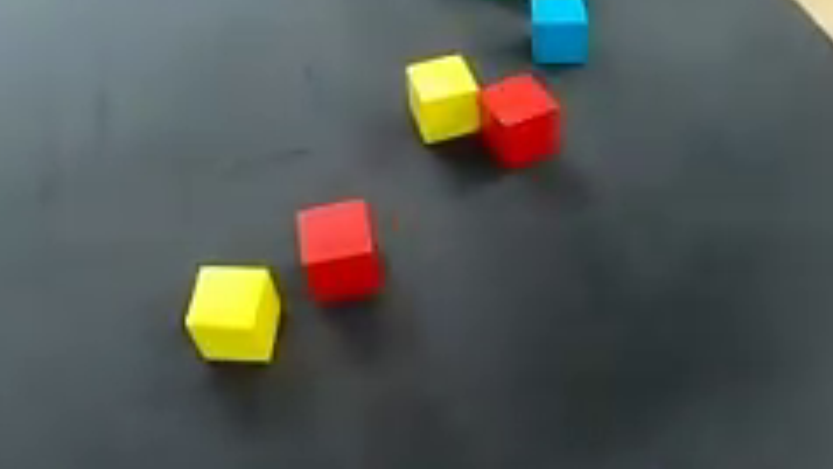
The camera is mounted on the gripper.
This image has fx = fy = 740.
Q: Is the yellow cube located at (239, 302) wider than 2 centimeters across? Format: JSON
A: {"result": true}
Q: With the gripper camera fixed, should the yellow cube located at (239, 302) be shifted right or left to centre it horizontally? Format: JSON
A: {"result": "right"}
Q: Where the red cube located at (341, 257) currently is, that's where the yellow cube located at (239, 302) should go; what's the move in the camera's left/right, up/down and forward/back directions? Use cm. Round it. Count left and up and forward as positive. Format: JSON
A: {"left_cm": -4, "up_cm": 2, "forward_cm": 1}
